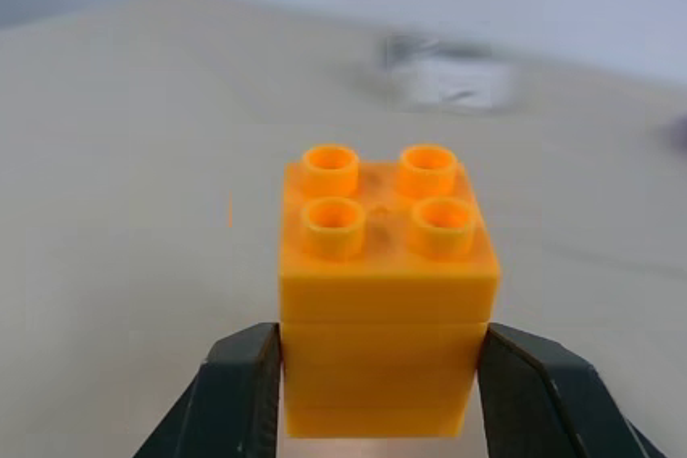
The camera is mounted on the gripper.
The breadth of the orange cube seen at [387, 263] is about 3.0 cm.
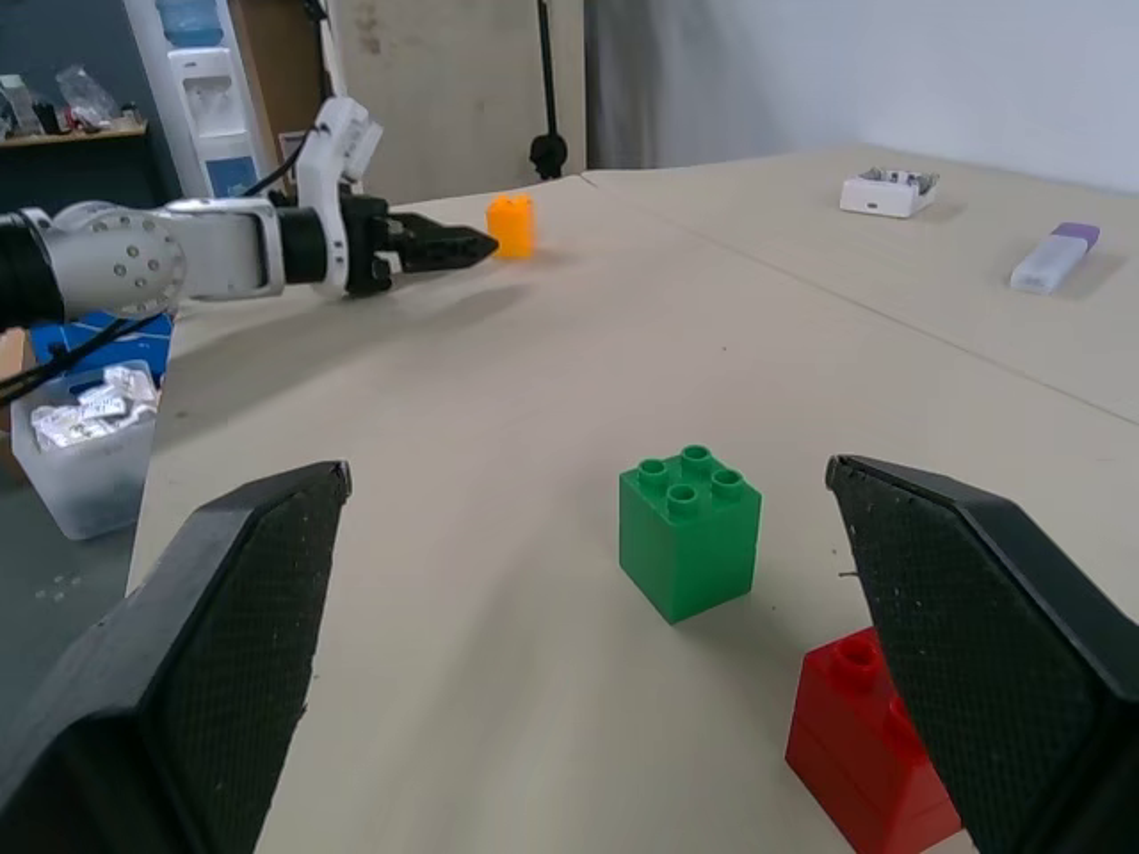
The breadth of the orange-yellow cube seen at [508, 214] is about 3.4 cm.
